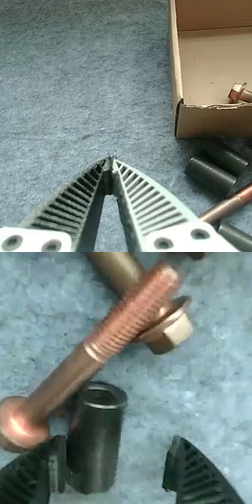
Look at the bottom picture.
Let's figure out how wide the short dark cylindrical sleeve at [94, 439] is. Report lengths in centimeters. Reply in plain English.
The real-world width of the short dark cylindrical sleeve at [94, 439] is close to 1.7 centimetres.
Quick question, how long is the short dark cylindrical sleeve at [94, 439]? Report lengths in centimeters. Reply in plain English.
At full length, the short dark cylindrical sleeve at [94, 439] measures close to 3.7 centimetres.
